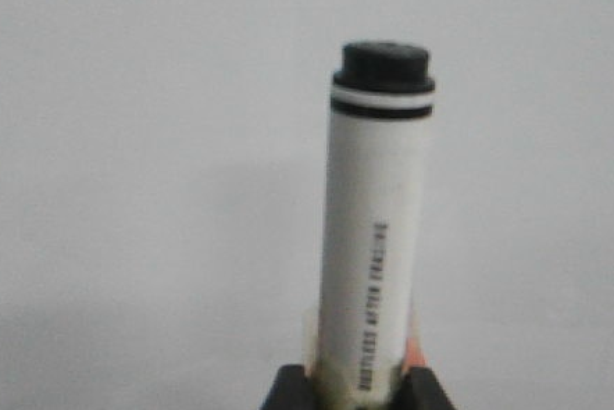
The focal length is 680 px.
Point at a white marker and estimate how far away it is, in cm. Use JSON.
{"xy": [382, 88], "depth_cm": 9.2}
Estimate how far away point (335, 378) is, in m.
0.106
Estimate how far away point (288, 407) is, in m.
0.095
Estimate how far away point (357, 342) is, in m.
0.103
